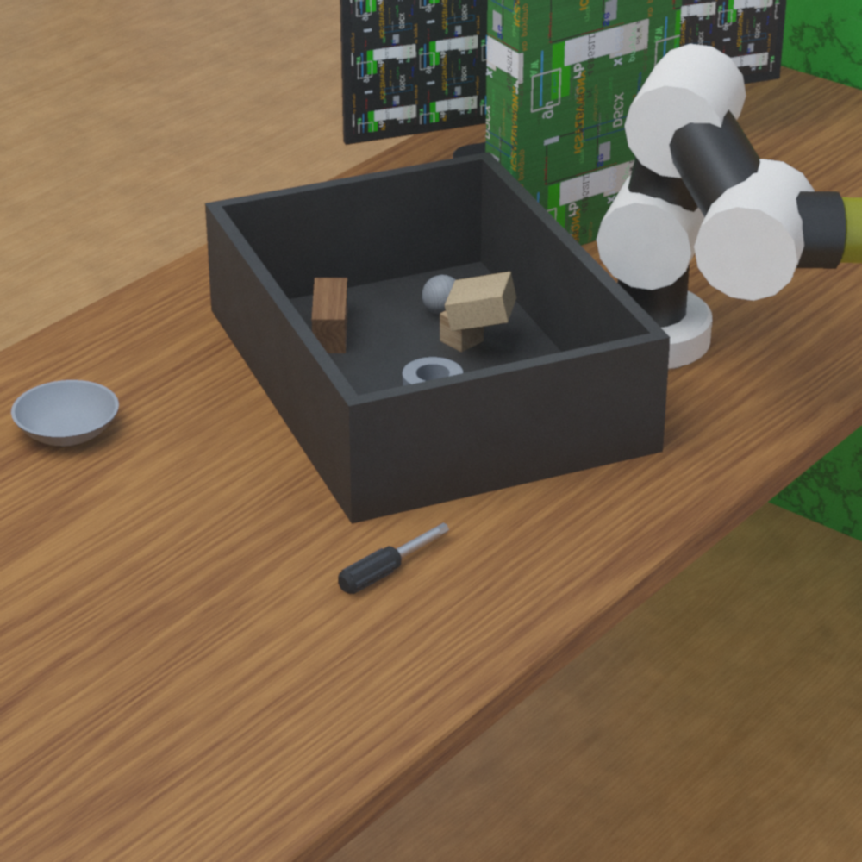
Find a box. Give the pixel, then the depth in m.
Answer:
(480, 301), 2.146 m

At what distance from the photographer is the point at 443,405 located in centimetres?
194.1

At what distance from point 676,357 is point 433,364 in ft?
0.76

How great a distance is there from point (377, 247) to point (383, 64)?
21.7cm

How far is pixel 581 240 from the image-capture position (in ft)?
7.84

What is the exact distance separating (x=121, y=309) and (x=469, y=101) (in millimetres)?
450

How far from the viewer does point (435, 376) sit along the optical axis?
2157 millimetres

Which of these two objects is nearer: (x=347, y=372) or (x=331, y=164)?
(x=347, y=372)

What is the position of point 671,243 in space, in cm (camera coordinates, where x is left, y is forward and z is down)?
(-22.2, 210.9, -17.3)

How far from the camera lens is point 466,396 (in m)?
1.95

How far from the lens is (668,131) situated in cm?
205.1

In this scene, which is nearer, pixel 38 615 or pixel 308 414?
pixel 38 615

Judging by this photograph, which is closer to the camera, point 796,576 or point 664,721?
point 664,721

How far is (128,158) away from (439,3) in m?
1.71

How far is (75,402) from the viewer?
211.5 centimetres

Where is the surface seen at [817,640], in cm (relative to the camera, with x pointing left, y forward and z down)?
(-48.2, 284.8, 26.1)

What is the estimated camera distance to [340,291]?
7.312ft

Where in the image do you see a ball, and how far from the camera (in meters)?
[437,293], 2.240 meters

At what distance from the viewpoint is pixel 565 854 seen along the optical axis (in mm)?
2525
